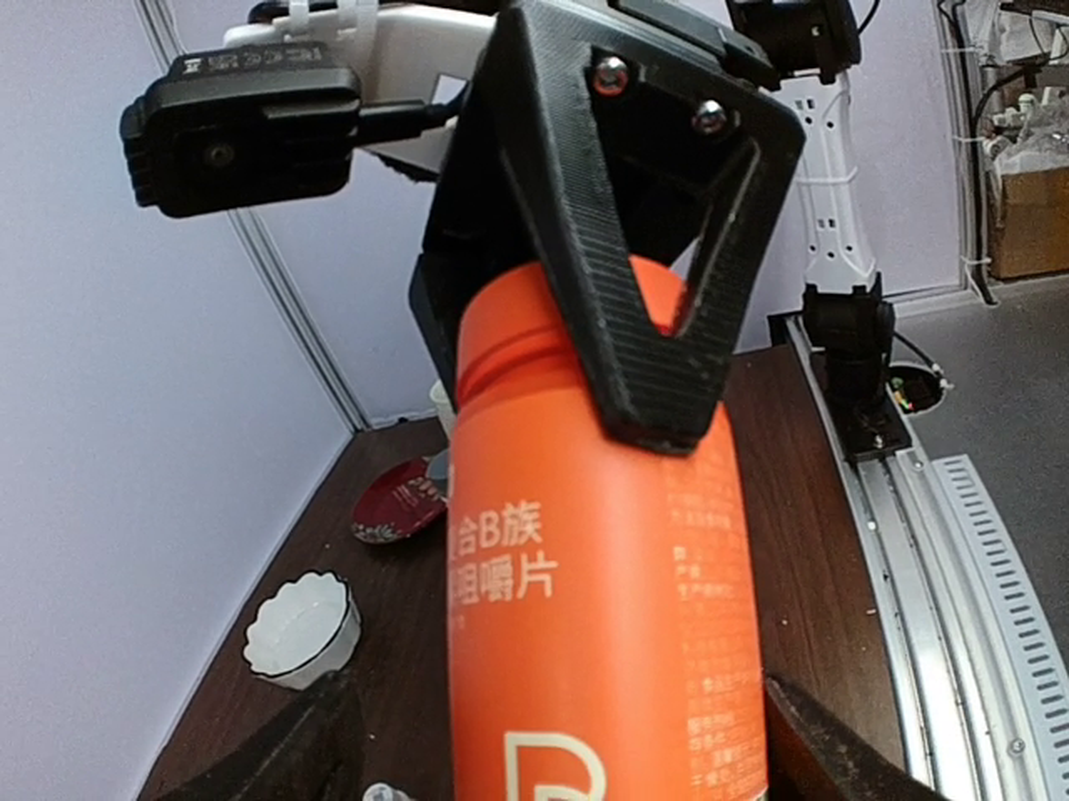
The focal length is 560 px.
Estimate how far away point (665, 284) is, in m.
0.090
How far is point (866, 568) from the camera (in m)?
0.390
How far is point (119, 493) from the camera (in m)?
0.522
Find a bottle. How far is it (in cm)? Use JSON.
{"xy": [607, 658], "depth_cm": 6.7}
